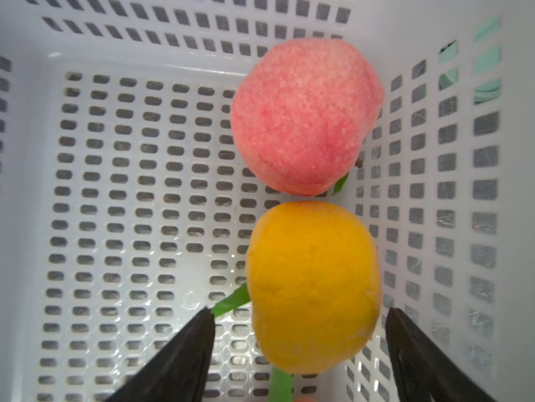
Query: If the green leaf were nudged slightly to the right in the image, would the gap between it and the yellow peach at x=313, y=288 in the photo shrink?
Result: yes
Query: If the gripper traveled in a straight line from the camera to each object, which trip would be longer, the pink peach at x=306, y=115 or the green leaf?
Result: the green leaf
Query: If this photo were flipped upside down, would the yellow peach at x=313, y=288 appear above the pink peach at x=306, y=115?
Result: yes
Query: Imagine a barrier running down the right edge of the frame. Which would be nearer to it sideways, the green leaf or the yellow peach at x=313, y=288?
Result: the yellow peach
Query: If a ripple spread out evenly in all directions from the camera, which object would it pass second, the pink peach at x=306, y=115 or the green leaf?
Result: the green leaf
